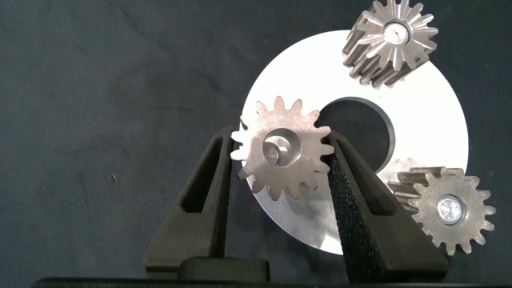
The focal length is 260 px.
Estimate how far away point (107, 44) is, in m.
0.171
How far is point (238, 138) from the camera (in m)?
0.106
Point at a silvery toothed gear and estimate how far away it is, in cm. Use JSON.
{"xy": [282, 150], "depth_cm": 12.0}
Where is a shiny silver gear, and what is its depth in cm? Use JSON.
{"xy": [436, 192], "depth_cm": 12.4}
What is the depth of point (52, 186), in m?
0.162
